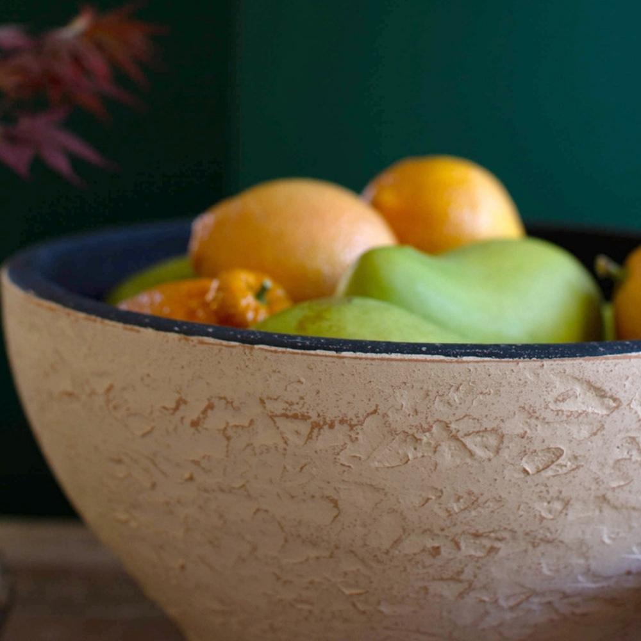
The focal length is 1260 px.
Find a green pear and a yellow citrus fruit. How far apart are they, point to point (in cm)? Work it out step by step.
Green pear: at (488, 289), depth ≈ 50.8 cm
Yellow citrus fruit: at (289, 234), depth ≈ 54.2 cm
Difference across the image ≈ 8.5 cm
Depth difference = 54.2 - 50.8 = 3.4 cm
Straight-line distance = sqrt(difference across the image^2 + depth difference^2) = sqrt(8.5^2 + 3.4^2) = 9.2 cm
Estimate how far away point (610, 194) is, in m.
0.725
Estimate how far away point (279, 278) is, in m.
0.540
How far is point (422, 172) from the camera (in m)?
0.608
